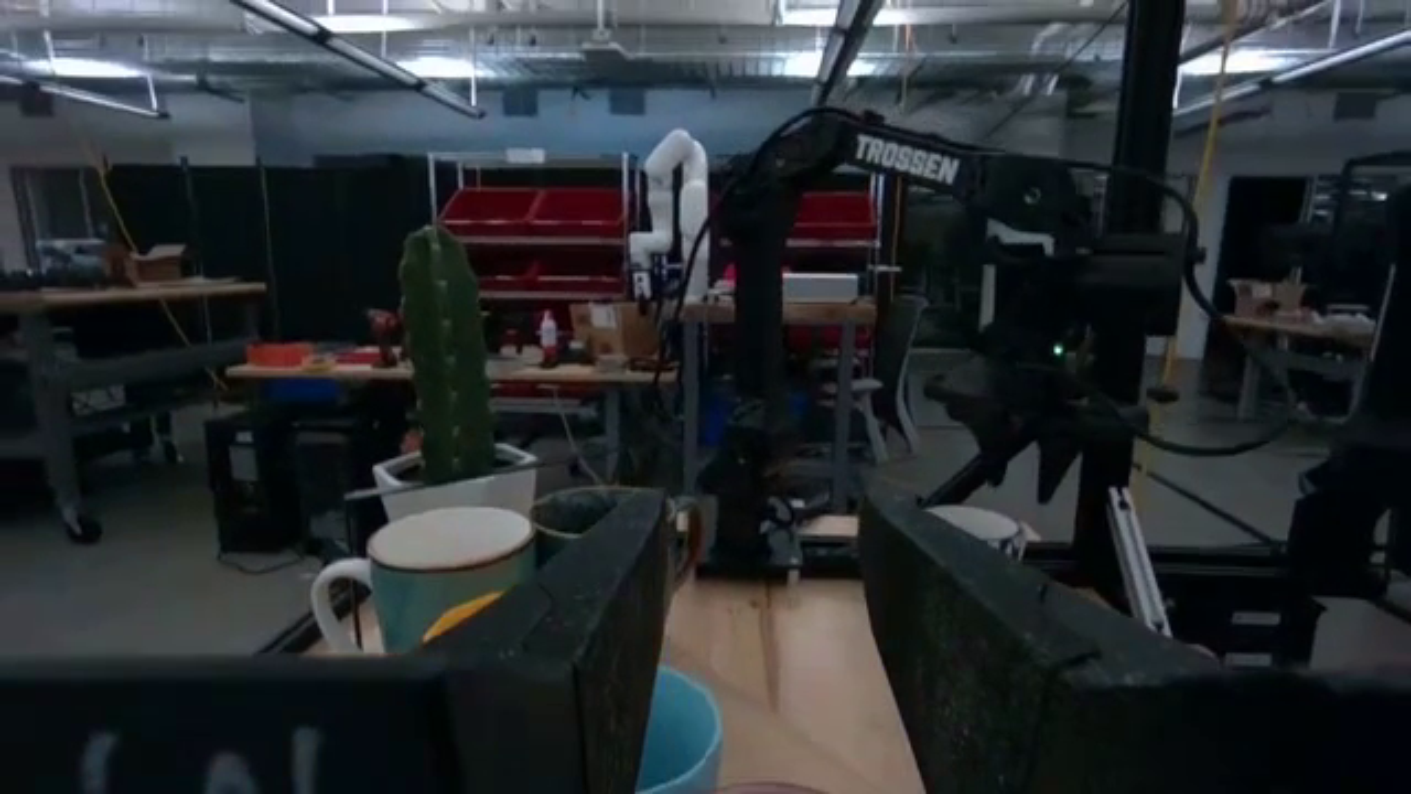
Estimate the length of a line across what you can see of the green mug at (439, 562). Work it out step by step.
Real span ≈ 14.1 cm
Endpoints: (323, 632), (520, 515)
Span in the image = √((520 − 323)² + (632 − 515)²) = 229 px
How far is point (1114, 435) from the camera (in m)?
0.543
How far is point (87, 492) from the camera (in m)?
3.706
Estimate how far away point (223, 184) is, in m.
4.607
